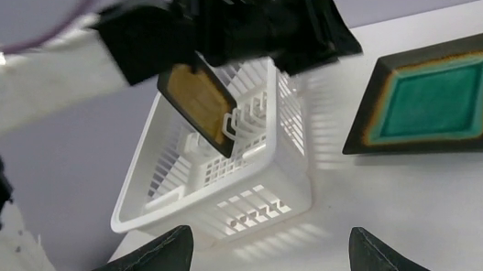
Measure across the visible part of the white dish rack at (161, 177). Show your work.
Physical span ≈ 31.1 cm
Edge pixels: (131, 163), (304, 147)
Apparent span = √((304 - 131)² + (163 - 147)²) = 174 px
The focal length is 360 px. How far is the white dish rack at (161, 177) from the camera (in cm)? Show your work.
Distance from the camera = focal length · physical span / apparent span = 360 · 31.1 / 174 = 64.3 cm
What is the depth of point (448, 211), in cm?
40.8
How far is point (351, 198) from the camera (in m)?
0.499
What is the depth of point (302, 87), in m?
0.722
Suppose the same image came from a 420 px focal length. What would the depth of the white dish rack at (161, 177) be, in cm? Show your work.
Distance from the camera = focal length · physical span / apparent span = 420 · 31.1 / 174 = 75.1 cm
